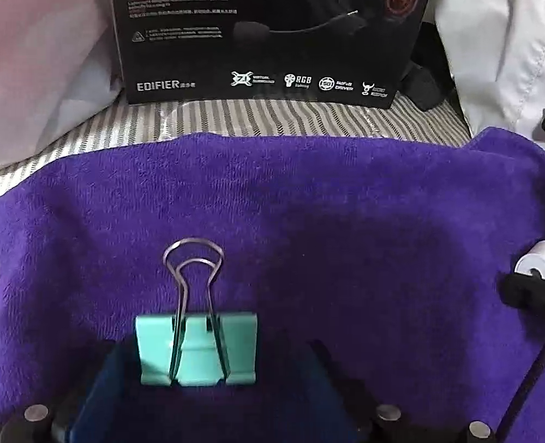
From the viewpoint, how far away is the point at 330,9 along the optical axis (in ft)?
0.610

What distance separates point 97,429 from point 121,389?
2.9 cm

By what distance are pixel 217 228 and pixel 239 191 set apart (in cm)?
1.9

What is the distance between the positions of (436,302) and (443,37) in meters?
0.243

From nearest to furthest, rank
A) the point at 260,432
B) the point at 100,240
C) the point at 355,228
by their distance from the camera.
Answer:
the point at 260,432 < the point at 100,240 < the point at 355,228

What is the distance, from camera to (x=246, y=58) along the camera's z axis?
0.207 metres

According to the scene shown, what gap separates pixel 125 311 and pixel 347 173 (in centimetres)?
11.8

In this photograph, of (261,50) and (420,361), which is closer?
(420,361)

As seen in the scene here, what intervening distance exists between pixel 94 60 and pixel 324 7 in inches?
5.97

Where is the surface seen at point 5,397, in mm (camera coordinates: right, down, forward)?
(-78, 51, 65)

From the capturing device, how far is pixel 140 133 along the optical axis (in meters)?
0.197

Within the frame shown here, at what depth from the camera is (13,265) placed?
93mm

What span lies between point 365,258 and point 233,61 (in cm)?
15.1

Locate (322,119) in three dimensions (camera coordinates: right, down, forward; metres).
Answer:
(0.037, -0.073, 0.233)

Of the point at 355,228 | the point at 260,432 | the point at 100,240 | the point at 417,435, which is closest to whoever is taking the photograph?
the point at 417,435

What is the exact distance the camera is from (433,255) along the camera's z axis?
0.539ft

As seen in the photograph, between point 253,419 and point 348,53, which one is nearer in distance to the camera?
point 253,419

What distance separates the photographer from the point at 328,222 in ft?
0.527

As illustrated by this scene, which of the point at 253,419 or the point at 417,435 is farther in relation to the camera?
the point at 253,419

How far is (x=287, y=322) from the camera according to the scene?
5.13 inches

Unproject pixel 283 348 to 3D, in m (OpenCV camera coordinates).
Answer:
(0.005, 0.049, 0.123)

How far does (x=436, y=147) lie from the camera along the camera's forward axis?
17.2 cm

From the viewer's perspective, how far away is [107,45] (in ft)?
0.592
